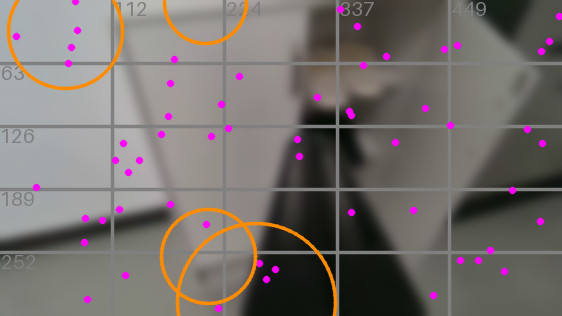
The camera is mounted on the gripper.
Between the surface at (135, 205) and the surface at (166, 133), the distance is 57.1 cm.
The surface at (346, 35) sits 82.5 cm from the camera.
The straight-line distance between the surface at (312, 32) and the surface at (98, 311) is 87.3 cm.
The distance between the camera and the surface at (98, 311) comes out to 89.9 cm.
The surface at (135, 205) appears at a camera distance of 100.3 cm.
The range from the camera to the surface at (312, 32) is 79.2 cm.
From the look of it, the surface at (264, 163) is 63.9 cm from the camera.
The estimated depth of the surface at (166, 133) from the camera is 51.7 cm.
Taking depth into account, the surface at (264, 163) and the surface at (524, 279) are 91.7 cm apart.
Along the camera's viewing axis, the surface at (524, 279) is 103.0 cm out.
